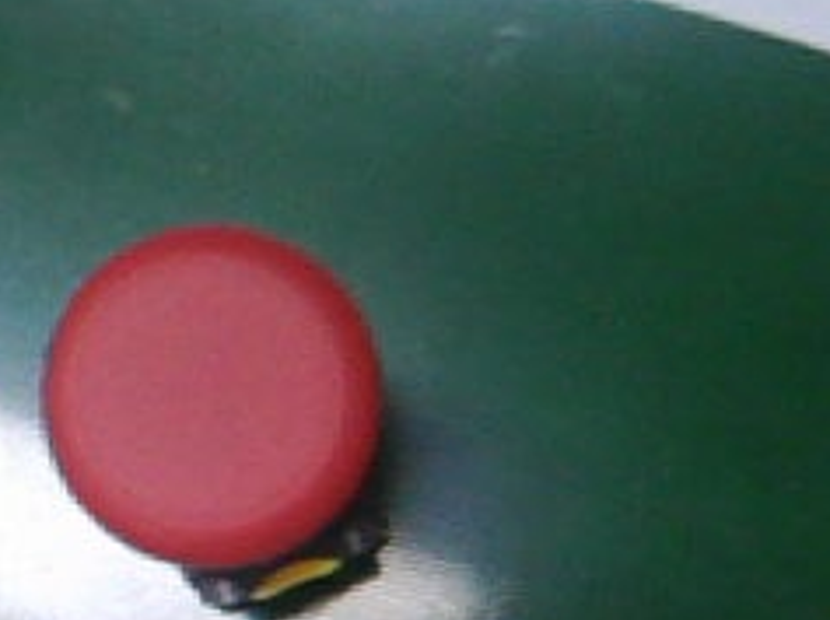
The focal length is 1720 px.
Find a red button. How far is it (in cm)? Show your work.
Location: (208, 387)
Edge pixels: (211, 229), (211, 569)
Size in the image = 569 - 229 = 340 px
Physical size ≈ 3.6 cm
Depth = focal length · physical size / size in the image = 1720 · 3.6 / 340 = 18.2 cm
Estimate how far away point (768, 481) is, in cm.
25.1
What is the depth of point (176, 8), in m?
0.262
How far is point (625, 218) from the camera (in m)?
0.255
